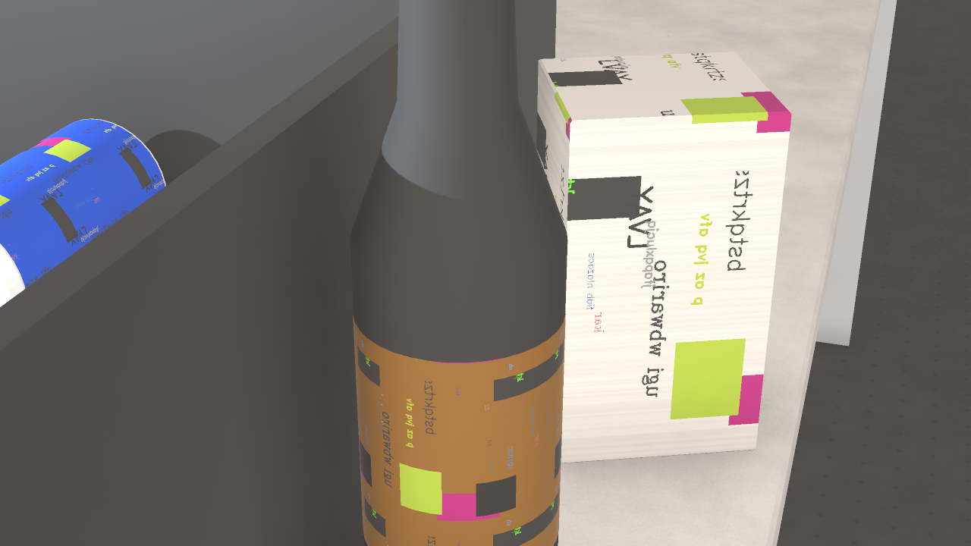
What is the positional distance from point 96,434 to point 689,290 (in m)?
0.255

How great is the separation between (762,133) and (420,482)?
6.98 inches

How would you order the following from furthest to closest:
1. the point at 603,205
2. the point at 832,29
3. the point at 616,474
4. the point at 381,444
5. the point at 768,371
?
the point at 832,29 > the point at 768,371 > the point at 616,474 > the point at 603,205 > the point at 381,444

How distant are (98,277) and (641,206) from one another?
234 millimetres

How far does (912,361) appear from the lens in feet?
6.614

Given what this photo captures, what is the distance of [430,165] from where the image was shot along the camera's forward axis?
0.352 m

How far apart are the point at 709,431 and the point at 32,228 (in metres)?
0.290

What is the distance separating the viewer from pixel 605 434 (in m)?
0.519

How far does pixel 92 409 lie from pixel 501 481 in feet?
0.424

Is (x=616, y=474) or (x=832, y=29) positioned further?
(x=832, y=29)

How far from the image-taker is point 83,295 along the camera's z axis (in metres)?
0.285

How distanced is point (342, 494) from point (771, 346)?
0.238 metres

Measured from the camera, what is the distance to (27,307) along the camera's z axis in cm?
27.6

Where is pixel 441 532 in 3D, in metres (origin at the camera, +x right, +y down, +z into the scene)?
(-0.013, 0.073, 0.390)

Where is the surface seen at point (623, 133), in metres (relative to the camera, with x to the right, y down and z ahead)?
(0.046, -0.047, 0.465)

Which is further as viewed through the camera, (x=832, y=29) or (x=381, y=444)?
(x=832, y=29)

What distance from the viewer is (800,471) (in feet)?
5.800

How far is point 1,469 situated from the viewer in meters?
0.266

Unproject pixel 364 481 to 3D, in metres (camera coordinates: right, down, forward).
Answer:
(-0.035, 0.061, 0.405)

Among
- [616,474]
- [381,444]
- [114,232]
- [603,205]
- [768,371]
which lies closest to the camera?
[114,232]

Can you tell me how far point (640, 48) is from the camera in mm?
984

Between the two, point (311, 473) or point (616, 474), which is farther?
point (616, 474)

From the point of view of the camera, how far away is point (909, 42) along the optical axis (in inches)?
133.84
